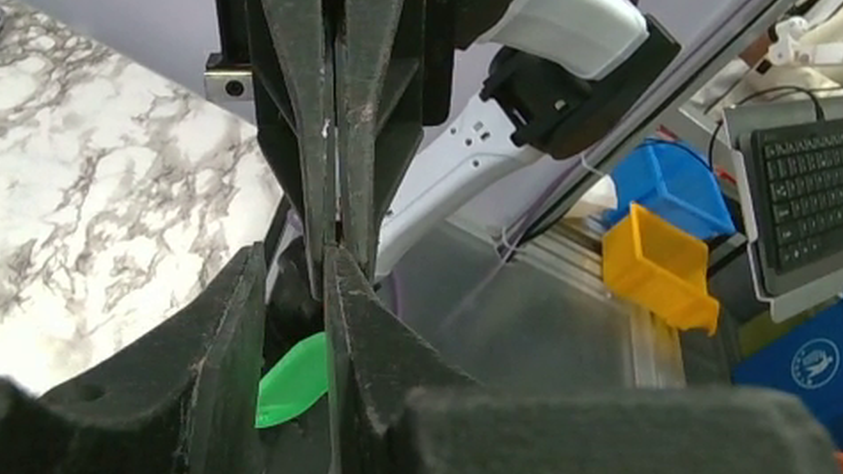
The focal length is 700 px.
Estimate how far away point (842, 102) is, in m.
0.723
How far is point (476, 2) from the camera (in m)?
0.311
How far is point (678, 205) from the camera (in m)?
1.021
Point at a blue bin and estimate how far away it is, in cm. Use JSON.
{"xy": [664, 176], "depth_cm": 104.8}
